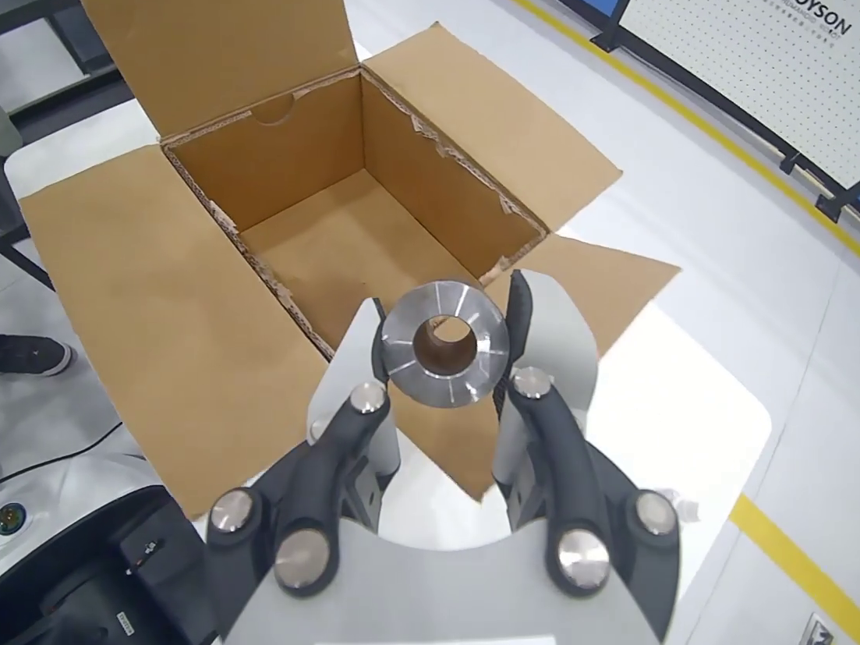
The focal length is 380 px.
1. To reach the brown cardboard box near (303, 182), which way would the hollow metal cylinder need to slide across the image, right or left?
left
2. Image-space vertical direction needed to move the hollow metal cylinder onto the brown cardboard box near (303, 182): up or down?
up
3. Which way does the brown cardboard box near (303, 182) need to move relative to the camera to reach the hollow metal cylinder, farther or closer?
closer
4. Based on the image, is the hollow metal cylinder more than 0.72 inches across? True or false?
true
